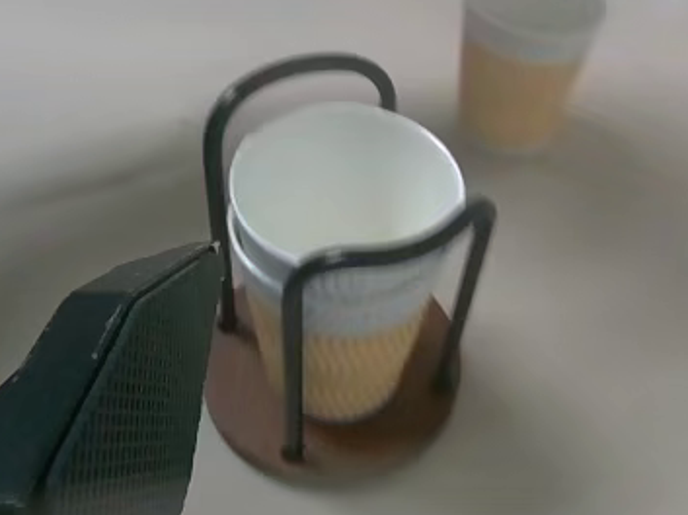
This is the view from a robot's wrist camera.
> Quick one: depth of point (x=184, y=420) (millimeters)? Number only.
90
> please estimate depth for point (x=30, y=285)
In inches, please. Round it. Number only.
13
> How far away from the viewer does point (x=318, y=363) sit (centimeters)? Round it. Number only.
26
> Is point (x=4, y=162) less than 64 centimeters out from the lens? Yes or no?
Yes.
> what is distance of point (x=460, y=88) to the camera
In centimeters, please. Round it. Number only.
40
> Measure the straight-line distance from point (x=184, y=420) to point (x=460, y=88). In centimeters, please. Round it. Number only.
34
